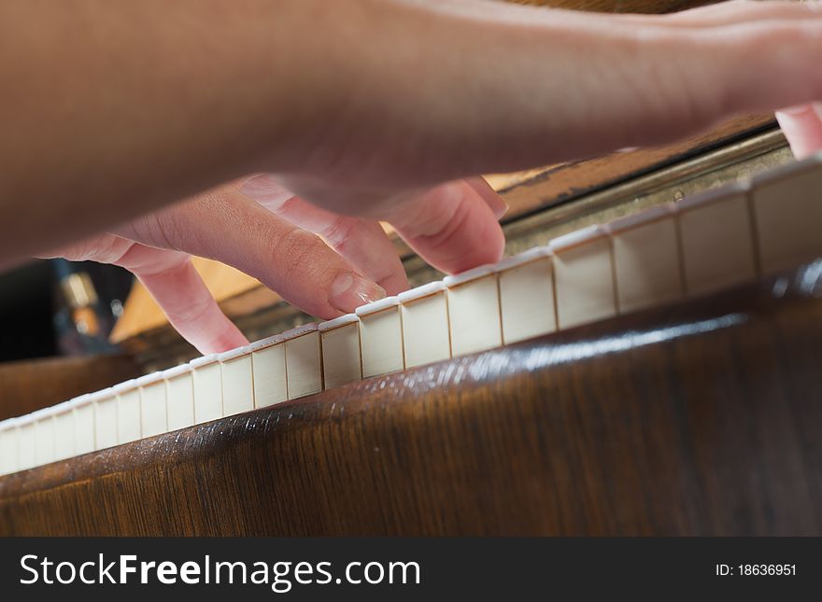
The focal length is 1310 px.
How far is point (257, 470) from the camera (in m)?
0.324
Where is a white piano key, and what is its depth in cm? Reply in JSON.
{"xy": [716, 240], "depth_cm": 26.8}
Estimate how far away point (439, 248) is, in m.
0.323
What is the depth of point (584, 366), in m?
0.269
